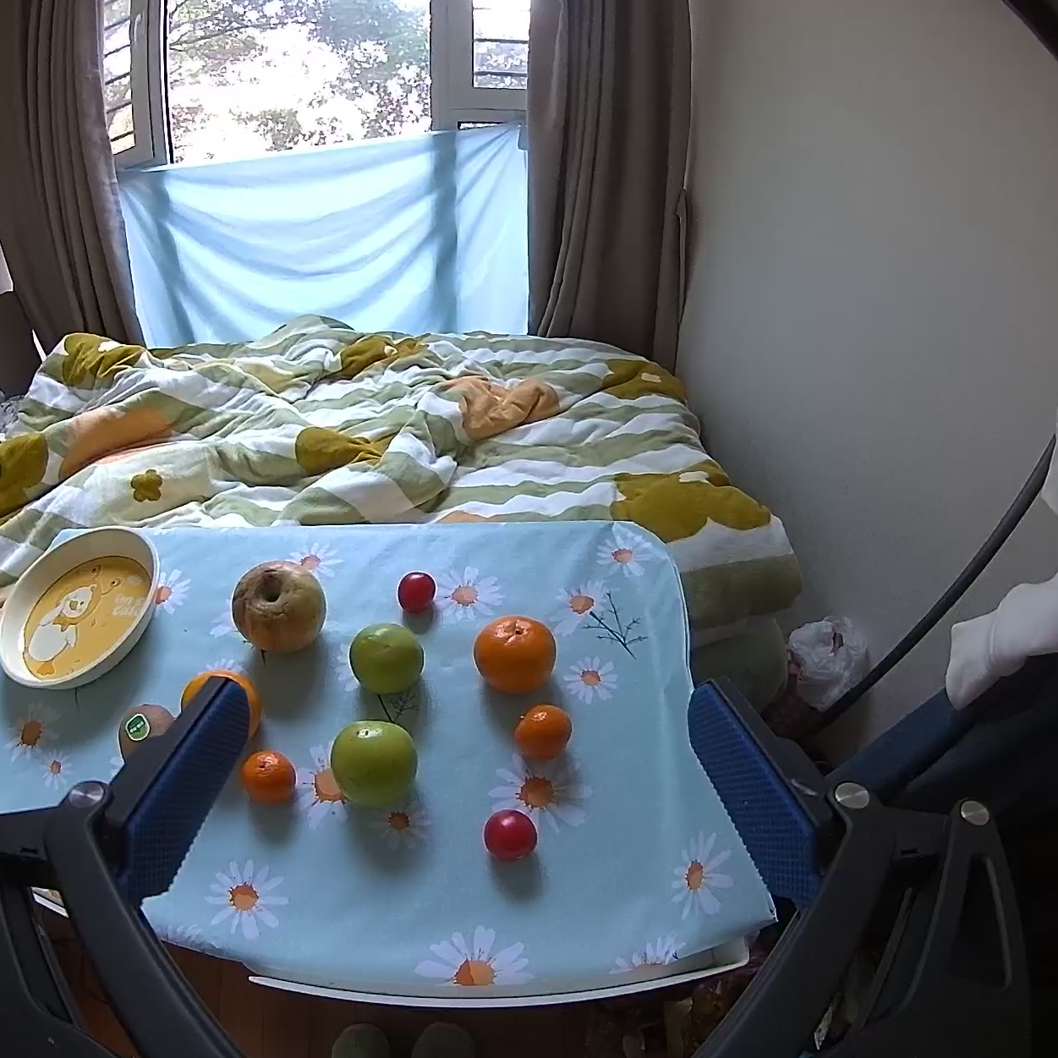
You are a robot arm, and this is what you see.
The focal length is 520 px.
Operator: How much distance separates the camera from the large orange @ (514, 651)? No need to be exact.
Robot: 35 centimetres, roughly.
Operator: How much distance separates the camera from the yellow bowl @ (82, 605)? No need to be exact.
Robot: 41 centimetres, roughly.
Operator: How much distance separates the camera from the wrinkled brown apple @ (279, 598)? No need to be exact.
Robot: 36 centimetres, roughly.
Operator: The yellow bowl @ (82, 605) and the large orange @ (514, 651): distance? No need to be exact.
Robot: Around 42 centimetres.
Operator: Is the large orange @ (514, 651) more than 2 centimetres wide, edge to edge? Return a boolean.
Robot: True
